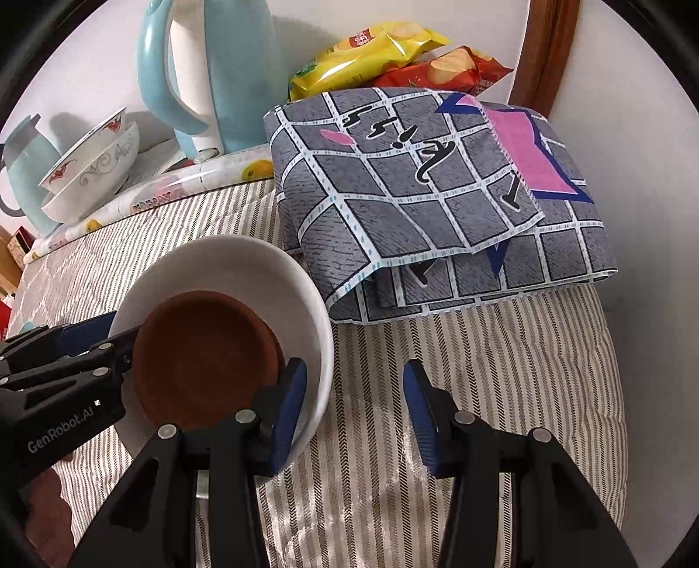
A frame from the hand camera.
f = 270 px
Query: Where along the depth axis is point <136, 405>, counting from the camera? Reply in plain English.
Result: Its depth is about 95 millimetres.
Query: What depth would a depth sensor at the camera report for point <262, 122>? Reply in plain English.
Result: It's about 220 millimetres away.
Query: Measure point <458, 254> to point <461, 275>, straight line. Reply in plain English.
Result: They're about 14 millimetres apart.
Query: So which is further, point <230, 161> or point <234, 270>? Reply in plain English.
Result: Point <230, 161> is more distant.
